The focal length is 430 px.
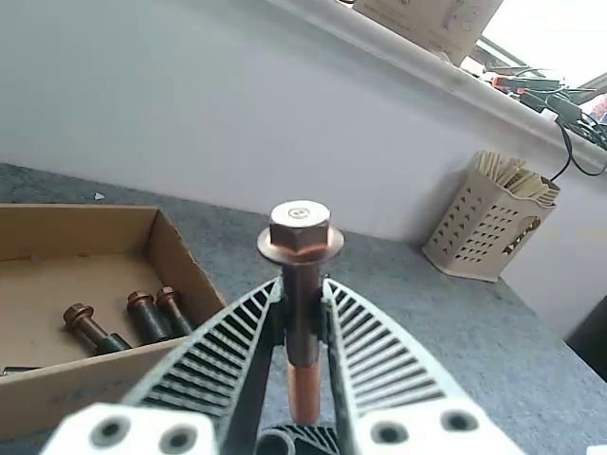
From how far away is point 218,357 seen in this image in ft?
0.321

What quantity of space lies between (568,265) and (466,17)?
59.3 centimetres

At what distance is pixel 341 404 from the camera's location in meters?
0.086

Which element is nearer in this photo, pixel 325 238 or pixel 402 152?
pixel 325 238

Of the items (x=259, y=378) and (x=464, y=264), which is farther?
(x=464, y=264)

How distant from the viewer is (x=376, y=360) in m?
0.093

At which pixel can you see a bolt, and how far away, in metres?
(301, 232), 0.105 metres

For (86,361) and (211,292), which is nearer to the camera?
(86,361)

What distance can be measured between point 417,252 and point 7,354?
0.571 meters

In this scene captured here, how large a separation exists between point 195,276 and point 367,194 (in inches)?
13.01

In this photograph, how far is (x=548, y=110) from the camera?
0.612 meters

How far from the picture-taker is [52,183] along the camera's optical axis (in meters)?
0.422

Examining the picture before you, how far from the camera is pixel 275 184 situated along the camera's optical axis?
1.772 feet

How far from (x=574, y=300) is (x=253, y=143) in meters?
0.864

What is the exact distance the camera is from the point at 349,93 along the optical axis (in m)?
0.502

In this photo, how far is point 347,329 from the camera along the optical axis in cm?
10.3

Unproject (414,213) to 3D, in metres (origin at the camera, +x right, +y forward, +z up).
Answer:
(0.171, 0.662, 0.022)

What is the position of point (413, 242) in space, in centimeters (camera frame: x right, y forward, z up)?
(18.0, 70.1, -2.3)
